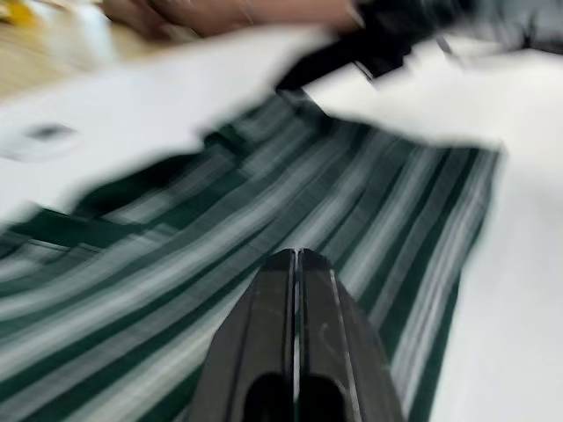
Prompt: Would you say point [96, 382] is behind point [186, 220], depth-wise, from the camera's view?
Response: no

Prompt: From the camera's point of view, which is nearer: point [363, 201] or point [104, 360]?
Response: point [104, 360]

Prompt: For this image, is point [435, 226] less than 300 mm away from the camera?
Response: yes

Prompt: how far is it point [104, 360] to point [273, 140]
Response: around 200 mm

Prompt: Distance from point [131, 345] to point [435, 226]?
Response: around 188 mm

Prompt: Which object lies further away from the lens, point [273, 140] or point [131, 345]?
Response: point [273, 140]

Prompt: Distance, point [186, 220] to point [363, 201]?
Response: around 125 mm

